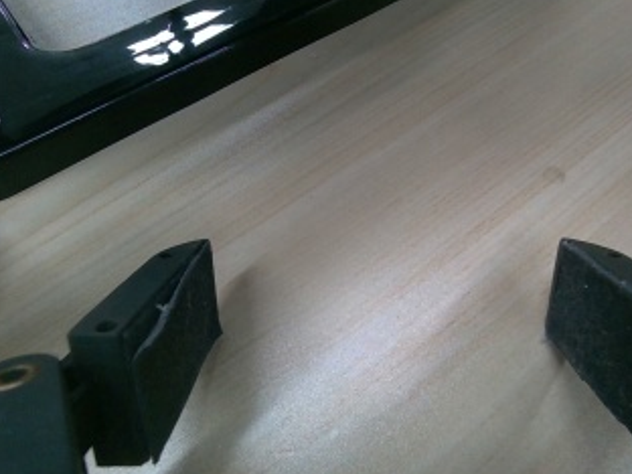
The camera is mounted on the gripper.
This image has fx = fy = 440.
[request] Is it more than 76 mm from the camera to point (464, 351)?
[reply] yes
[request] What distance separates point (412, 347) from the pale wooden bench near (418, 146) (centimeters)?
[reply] Looks like 6 cm.
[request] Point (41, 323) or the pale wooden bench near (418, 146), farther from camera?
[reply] The pale wooden bench near (418, 146) is deeper.
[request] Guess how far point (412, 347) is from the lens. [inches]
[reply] It's about 4 in away.
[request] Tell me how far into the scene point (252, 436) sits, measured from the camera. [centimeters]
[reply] Maybe 9 cm.
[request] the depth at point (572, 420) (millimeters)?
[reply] I'd estimate 91 mm.
